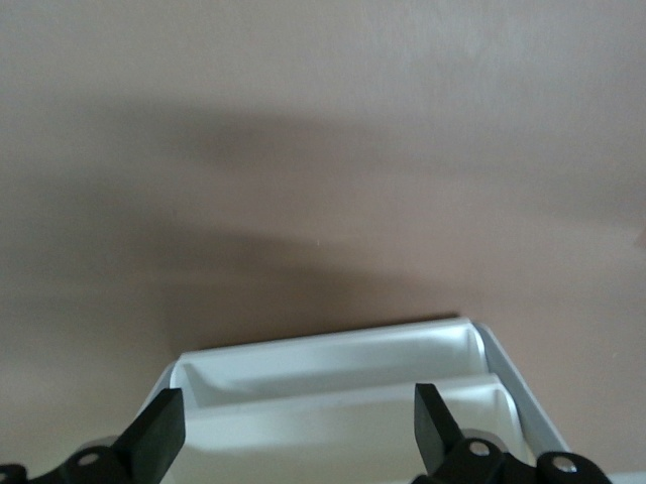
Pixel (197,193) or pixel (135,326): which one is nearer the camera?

pixel (197,193)

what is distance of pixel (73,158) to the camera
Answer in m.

0.285 metres

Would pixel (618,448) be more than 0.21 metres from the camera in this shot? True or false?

true

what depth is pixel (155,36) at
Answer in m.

0.255 metres

